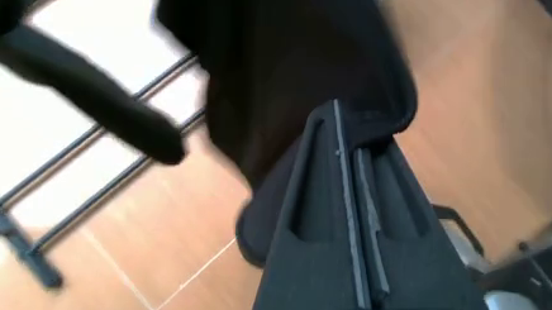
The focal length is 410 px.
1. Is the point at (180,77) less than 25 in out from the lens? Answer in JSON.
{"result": false}
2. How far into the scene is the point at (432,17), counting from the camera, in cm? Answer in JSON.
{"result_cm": 131.2}
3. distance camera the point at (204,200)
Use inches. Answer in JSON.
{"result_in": 49.0}
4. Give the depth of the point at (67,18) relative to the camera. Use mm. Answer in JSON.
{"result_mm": 1330}
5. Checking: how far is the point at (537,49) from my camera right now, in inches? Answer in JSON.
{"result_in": 50.8}
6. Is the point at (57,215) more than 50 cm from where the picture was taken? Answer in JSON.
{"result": true}
